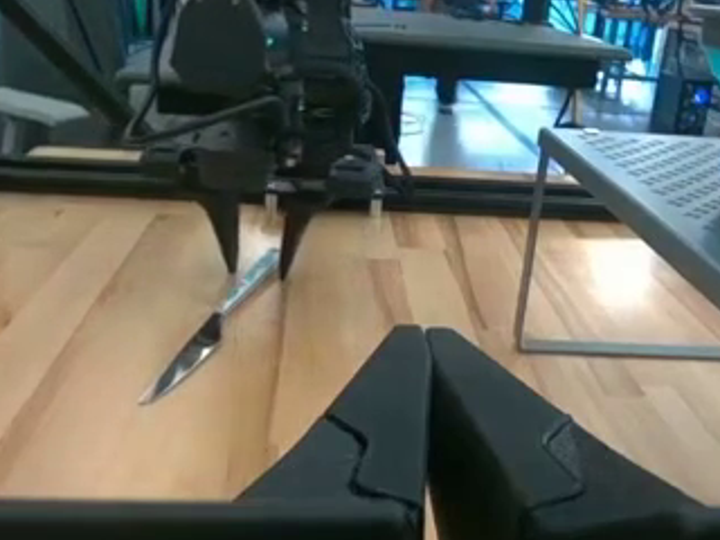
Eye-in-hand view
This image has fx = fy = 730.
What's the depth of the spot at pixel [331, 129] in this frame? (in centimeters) 71.2
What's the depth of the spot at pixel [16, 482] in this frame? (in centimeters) 35.9
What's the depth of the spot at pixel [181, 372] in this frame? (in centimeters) 45.8
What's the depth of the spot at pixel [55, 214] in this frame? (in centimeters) 69.0
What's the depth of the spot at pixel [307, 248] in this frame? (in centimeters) 65.6
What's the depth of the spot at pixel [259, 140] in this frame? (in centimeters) 49.9
